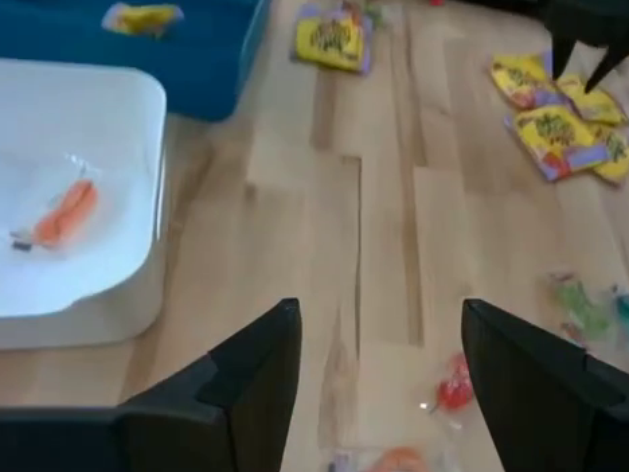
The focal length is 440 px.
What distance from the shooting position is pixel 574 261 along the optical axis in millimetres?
333

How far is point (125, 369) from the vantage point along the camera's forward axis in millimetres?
247

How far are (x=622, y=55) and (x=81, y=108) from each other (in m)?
0.387

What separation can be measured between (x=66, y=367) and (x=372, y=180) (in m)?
0.238

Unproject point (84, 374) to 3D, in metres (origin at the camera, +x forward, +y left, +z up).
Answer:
(0.243, 0.125, -0.075)

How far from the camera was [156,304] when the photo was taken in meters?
0.252

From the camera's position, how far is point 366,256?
0.308 meters

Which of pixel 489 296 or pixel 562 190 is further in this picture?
pixel 562 190

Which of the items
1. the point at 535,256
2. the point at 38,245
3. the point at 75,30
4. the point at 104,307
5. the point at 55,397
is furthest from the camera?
the point at 535,256

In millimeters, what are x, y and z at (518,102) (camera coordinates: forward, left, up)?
(423, -204, 133)

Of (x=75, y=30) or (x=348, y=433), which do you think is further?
(x=75, y=30)

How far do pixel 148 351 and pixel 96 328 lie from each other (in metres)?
0.037

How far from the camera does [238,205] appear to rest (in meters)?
0.315

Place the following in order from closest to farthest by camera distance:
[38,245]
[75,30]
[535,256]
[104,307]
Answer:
[104,307] → [38,245] → [75,30] → [535,256]

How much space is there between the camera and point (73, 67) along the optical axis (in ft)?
0.810

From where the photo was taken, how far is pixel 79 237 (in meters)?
0.279

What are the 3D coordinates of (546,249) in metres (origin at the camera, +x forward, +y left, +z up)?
(0.335, -0.186, -0.011)

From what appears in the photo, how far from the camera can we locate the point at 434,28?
47.6 centimetres

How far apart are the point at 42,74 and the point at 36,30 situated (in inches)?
3.12

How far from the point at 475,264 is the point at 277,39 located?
0.280 m

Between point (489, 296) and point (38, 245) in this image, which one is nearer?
point (38, 245)

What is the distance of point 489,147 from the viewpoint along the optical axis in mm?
387

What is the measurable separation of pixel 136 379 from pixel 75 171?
0.480ft
